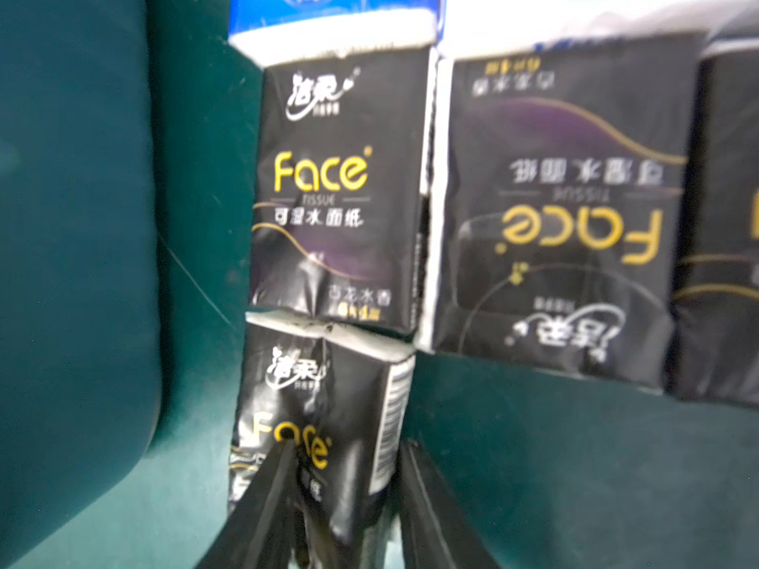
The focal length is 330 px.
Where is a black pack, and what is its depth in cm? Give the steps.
Position in the image: (347, 110)
Opposite edges: (257, 180), (422, 191)
Size in the image = sqrt((422 - 257)^2 + (191 - 180)^2) = 165 px
Physical size ≈ 4.4 cm
Distance from the camera = focal length * physical size / size in the image = 330 * 4.4 / 165 = 8.8 cm
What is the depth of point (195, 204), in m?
0.120
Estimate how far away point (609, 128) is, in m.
0.064
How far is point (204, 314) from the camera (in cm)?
12.0
